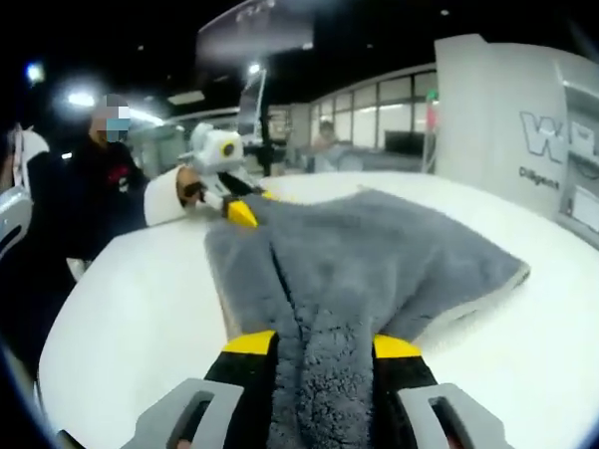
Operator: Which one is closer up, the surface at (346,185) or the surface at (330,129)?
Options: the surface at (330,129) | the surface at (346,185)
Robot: the surface at (346,185)
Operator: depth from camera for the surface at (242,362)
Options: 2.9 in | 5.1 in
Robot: 2.9 in
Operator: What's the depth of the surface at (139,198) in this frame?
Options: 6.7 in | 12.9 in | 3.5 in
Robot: 12.9 in
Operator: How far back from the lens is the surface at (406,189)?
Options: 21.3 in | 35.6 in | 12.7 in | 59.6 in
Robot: 21.3 in
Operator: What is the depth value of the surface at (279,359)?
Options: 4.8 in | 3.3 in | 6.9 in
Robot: 3.3 in
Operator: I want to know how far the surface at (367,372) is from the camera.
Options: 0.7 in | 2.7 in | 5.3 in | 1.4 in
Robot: 2.7 in
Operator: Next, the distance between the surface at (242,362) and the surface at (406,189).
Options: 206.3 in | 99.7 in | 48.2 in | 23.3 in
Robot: 23.3 in
